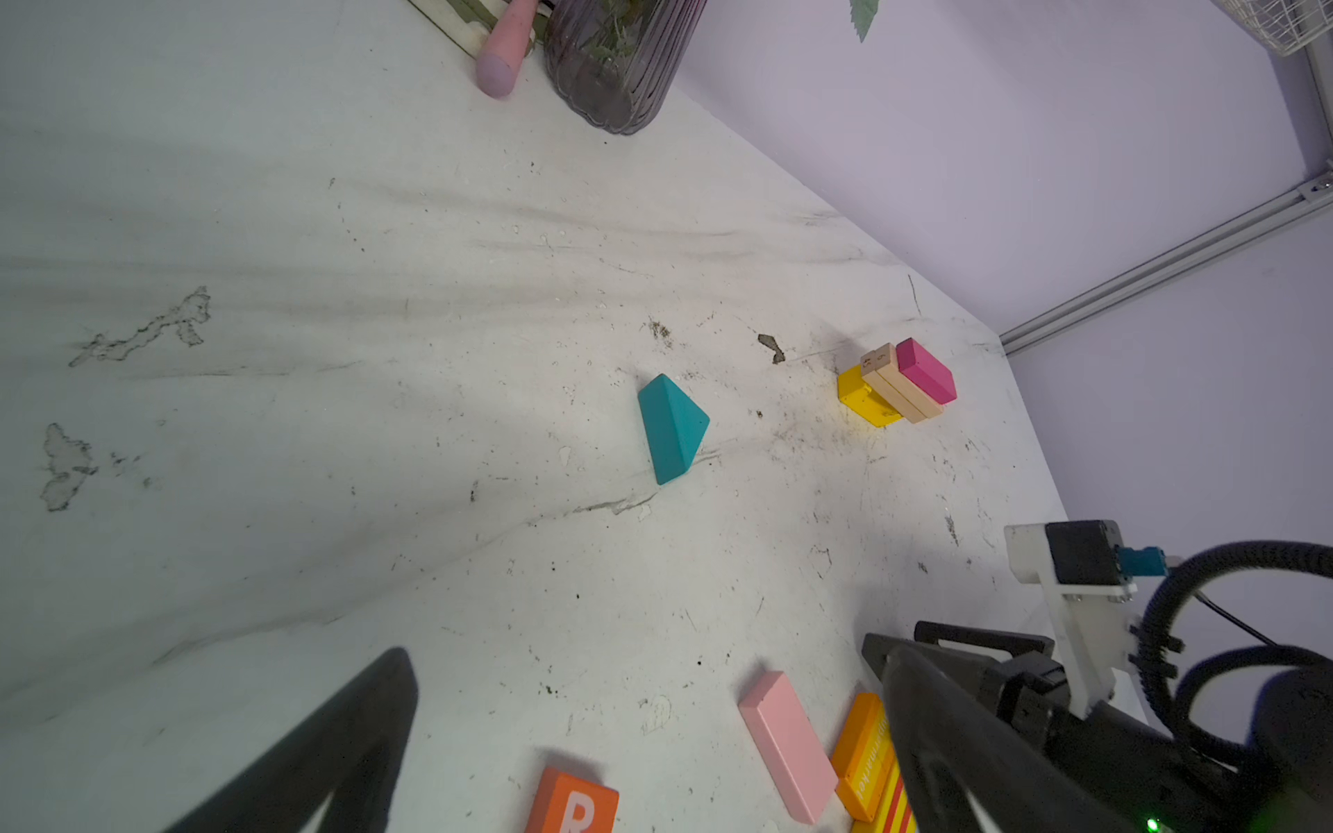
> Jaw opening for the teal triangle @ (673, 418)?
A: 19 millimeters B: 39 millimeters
B
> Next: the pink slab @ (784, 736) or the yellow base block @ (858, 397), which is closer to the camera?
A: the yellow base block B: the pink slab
B
